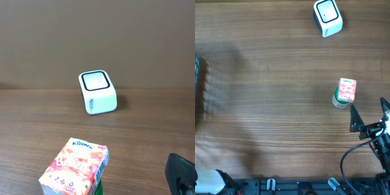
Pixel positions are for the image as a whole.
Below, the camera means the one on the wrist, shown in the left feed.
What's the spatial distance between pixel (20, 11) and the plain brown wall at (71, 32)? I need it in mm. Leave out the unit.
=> 191
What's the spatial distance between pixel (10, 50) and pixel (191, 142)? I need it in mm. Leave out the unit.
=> 652
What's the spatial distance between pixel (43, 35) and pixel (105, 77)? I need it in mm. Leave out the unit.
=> 272
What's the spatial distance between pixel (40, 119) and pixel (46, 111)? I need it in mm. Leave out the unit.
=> 42
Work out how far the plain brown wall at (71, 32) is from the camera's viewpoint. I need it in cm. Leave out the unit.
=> 58
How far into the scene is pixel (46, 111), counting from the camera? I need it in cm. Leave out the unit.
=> 53
